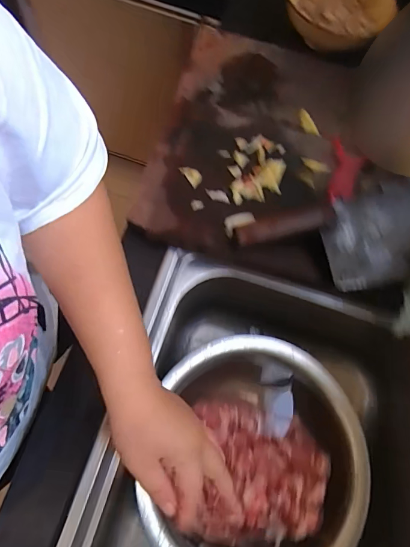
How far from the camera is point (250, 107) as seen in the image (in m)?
0.561

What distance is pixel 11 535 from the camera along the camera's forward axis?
40.5cm

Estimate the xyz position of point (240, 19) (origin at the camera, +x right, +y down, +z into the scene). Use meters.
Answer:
(0.069, -0.506, 0.718)

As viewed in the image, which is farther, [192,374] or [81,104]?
[192,374]

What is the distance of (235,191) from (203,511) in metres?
0.408

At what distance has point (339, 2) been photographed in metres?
0.616

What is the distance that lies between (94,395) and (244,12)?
72.5 centimetres

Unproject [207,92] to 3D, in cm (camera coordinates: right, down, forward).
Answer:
(0.3, -27.8, 55.7)

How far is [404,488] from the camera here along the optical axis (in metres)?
0.529

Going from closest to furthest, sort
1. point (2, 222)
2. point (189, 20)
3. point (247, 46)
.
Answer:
point (2, 222) → point (247, 46) → point (189, 20)

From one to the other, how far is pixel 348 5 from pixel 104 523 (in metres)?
0.900

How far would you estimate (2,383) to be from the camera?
258mm

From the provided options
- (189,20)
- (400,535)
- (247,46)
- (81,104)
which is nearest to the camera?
(81,104)

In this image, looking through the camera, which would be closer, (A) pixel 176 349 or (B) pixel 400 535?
(B) pixel 400 535

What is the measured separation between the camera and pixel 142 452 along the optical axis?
1.022 ft

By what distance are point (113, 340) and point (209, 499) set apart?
30.2 centimetres

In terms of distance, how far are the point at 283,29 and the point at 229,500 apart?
0.805m

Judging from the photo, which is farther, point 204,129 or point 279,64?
point 279,64

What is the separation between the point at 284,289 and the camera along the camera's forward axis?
1.700 ft

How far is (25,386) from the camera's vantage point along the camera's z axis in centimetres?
30.9

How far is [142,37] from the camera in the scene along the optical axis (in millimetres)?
901

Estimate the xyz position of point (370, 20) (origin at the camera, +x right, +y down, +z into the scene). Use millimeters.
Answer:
(291, -452, 649)

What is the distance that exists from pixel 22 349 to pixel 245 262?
294mm
